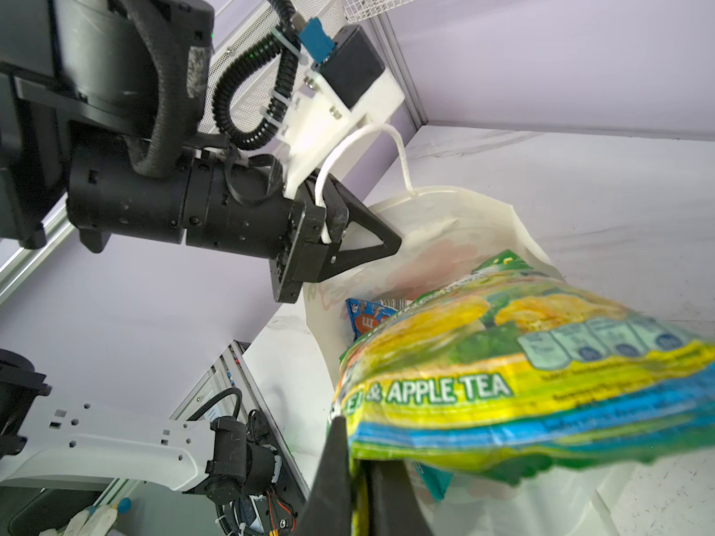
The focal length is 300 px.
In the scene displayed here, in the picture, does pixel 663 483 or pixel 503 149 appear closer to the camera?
pixel 663 483

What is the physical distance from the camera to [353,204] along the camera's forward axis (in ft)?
0.694

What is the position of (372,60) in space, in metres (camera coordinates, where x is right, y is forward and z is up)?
(0.008, 0.157, 0.103)

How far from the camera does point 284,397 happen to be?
1.876 feet

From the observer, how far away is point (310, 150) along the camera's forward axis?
0.569 feet

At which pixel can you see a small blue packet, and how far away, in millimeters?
(368, 317), 298 millimeters

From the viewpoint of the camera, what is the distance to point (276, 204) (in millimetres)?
185

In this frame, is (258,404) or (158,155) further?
(258,404)

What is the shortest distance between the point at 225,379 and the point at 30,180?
632 mm

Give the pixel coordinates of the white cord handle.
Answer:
(401, 148)

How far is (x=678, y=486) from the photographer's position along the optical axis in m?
0.277

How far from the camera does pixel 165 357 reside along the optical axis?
0.672 m

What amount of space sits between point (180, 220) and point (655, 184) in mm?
575

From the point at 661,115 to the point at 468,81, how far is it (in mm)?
328

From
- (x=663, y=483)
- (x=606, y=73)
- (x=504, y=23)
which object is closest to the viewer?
(x=663, y=483)

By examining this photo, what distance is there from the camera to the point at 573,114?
0.527 m

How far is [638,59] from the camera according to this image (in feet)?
1.344

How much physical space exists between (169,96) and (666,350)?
0.601ft

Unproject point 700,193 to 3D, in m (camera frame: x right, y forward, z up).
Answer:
(0.439, 0.379, 0.090)
